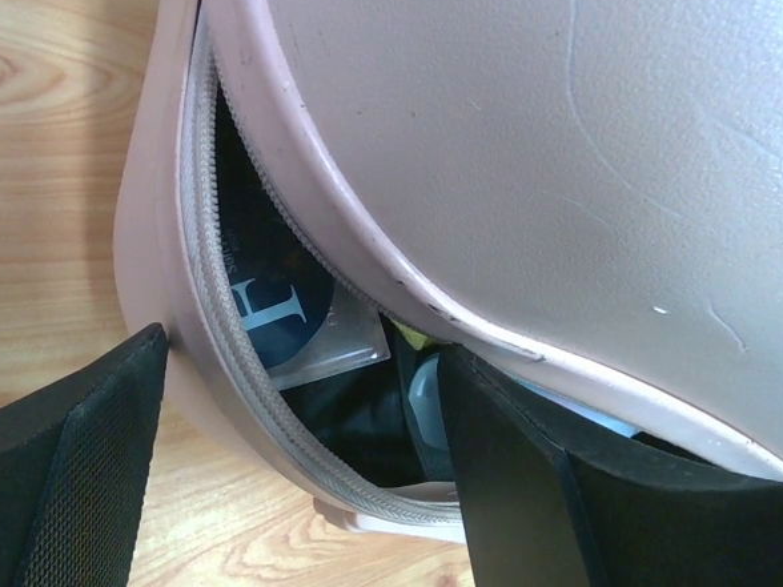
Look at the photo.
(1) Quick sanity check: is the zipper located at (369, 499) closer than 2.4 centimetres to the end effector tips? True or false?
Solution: false
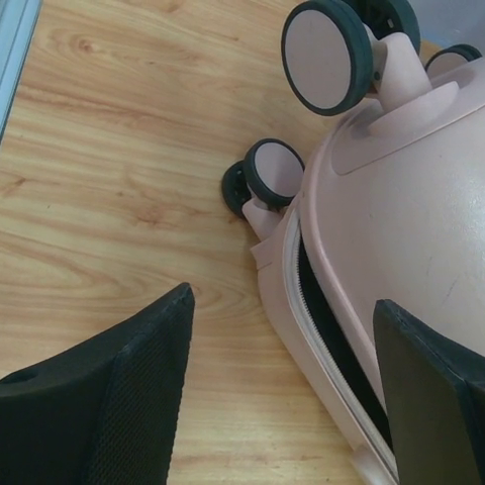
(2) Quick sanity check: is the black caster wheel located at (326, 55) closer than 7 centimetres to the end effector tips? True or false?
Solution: false
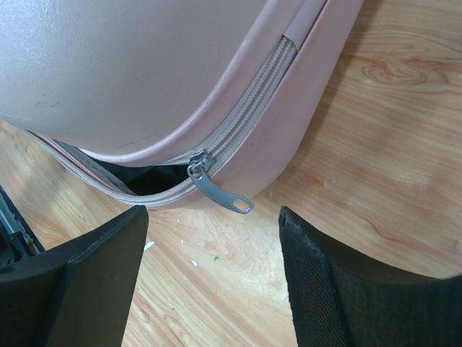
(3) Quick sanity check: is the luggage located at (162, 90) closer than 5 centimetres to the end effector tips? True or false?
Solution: false
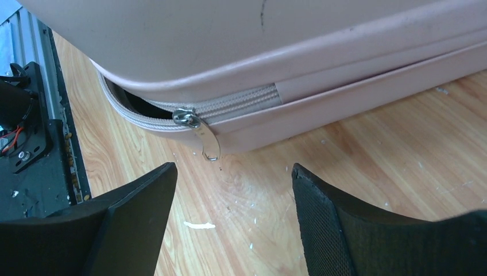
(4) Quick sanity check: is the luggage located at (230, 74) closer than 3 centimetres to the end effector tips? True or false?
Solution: false
